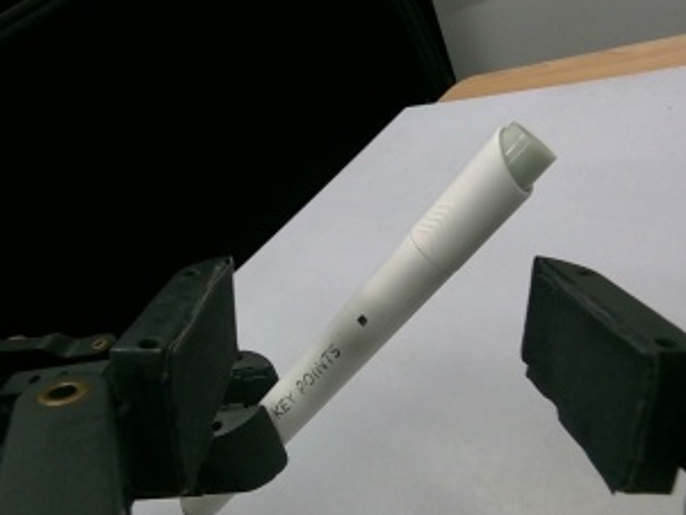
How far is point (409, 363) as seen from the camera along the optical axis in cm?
28.0

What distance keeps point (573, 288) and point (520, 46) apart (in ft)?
5.673

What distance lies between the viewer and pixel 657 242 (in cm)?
25.3

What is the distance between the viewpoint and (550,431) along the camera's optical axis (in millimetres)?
208

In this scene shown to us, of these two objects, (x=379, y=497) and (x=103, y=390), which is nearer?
(x=103, y=390)

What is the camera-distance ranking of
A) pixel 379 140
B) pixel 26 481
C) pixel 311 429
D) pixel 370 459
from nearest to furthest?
pixel 26 481
pixel 370 459
pixel 311 429
pixel 379 140

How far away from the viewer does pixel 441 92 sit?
1.528 meters

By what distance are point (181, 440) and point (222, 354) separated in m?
0.022

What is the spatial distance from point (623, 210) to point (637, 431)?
251mm

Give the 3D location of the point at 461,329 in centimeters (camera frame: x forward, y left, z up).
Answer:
(28.0, -6.7, -4.0)

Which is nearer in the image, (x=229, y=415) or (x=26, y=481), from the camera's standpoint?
(x=26, y=481)

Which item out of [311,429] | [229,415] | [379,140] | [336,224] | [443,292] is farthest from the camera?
[379,140]

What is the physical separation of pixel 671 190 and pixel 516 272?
0.308 ft

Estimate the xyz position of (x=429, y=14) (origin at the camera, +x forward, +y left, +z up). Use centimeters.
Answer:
(149.1, -26.1, 73.2)

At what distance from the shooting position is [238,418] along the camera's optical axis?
0.118 metres

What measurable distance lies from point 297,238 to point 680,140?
0.313 metres

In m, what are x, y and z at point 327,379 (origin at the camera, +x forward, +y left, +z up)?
(0.113, 0.004, -0.028)

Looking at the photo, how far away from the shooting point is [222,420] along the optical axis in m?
0.119

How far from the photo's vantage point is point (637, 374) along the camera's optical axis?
67 millimetres

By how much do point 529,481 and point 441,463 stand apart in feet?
0.132

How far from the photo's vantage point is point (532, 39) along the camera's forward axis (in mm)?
1540

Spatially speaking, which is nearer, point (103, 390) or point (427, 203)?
point (103, 390)

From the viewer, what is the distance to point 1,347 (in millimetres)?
163
